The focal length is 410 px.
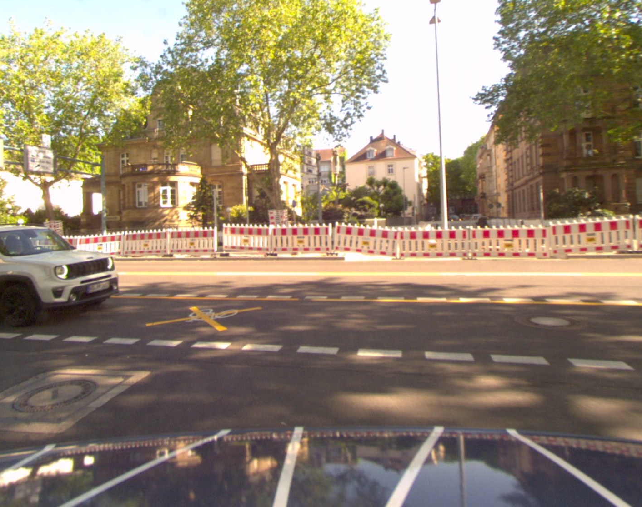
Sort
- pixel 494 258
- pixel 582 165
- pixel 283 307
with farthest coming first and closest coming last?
pixel 582 165 > pixel 494 258 > pixel 283 307

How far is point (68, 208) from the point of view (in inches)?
1942

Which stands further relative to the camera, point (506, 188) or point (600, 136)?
point (506, 188)

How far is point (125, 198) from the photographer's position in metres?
39.3

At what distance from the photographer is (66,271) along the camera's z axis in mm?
6733

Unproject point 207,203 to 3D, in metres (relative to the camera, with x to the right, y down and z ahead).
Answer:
(-10.08, -4.38, 35.34)

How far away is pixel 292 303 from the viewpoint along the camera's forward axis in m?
8.14

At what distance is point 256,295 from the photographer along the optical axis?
899 cm

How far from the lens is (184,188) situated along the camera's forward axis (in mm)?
38091

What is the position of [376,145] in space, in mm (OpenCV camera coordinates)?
(9429, -19086, 72086)

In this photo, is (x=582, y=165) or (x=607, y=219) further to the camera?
(x=582, y=165)

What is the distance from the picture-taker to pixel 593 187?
3245 centimetres

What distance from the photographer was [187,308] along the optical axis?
8084 mm

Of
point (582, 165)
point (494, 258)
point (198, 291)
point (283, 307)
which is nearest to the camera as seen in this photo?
point (283, 307)

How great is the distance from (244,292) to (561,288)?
6613mm

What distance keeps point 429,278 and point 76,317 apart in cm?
780

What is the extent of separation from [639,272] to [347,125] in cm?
2188

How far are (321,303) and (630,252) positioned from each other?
9.67 metres

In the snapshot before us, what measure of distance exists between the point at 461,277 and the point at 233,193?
3239 centimetres

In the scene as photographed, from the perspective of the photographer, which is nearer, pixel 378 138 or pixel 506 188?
pixel 506 188

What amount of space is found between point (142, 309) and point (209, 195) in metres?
28.0

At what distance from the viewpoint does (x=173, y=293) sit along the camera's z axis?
9.58 m

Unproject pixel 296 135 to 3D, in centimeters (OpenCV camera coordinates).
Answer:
(-198, -893, 3057)
